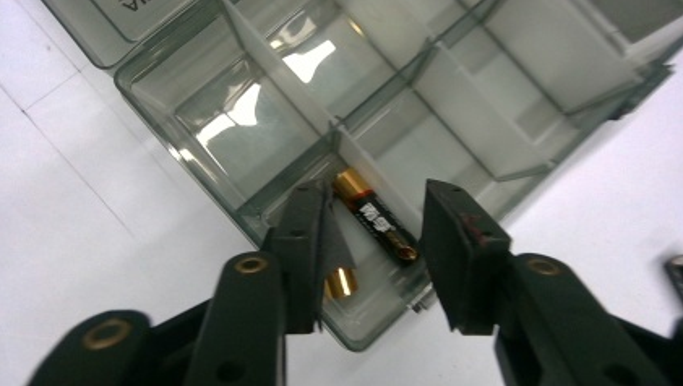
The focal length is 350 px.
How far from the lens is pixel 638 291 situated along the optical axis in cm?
16.9

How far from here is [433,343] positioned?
6.35 inches

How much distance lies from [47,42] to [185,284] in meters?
0.128

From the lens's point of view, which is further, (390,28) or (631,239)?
(631,239)

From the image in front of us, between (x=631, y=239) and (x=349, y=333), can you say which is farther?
(x=631, y=239)

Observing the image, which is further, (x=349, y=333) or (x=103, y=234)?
(x=103, y=234)

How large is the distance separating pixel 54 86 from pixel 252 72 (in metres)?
0.090

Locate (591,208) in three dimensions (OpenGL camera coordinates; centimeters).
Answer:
(12.2, -0.8, -17.1)

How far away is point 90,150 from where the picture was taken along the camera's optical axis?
158 millimetres

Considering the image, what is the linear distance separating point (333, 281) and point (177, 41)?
0.110 meters

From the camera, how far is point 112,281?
155mm

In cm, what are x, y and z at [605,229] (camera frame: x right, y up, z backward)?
(12.9, -1.8, -17.0)

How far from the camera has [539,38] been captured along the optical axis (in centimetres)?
15.2

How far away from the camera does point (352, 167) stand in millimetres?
154

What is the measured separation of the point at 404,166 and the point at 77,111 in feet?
0.500

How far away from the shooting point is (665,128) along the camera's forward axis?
0.577ft

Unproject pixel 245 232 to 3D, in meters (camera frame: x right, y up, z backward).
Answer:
(-0.033, -0.014, -0.122)

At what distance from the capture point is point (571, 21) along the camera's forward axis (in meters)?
0.134

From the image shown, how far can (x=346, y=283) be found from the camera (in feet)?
0.476

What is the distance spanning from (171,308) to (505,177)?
0.160 m

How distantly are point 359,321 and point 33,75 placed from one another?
183mm
